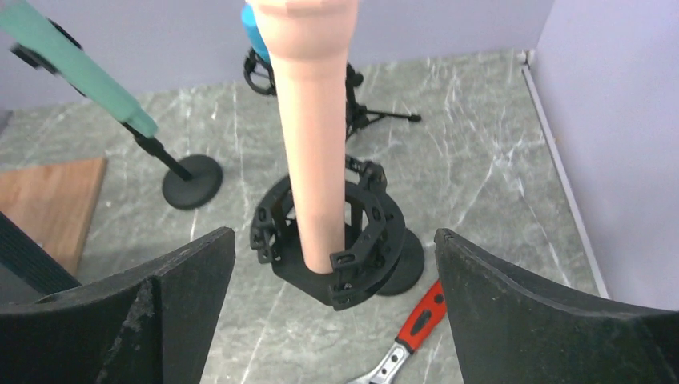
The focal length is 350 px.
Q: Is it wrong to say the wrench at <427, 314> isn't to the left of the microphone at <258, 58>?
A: no
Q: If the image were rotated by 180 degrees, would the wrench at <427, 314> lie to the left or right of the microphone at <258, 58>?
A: left
